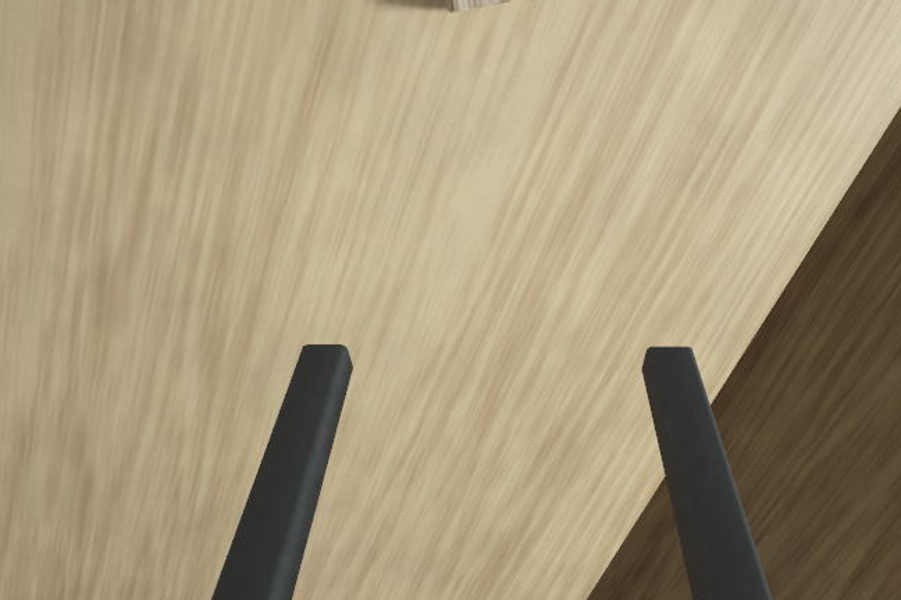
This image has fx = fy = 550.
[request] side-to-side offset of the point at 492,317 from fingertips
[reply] Estimate: 0.5 centimetres to the left.
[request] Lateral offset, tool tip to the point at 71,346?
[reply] 21.9 centimetres to the left to line up with the point at 71,346.
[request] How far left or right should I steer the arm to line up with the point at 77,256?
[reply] Probably 20.2 centimetres to the left.
